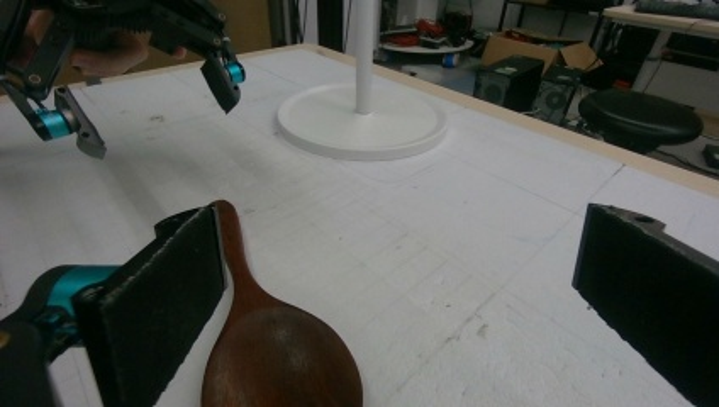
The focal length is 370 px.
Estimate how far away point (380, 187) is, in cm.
34.1
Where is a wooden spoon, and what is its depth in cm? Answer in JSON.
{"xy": [280, 363], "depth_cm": 18.0}
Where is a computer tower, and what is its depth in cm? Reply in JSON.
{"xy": [560, 80], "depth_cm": 157.7}
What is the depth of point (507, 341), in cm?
21.3
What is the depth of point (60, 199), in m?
0.313
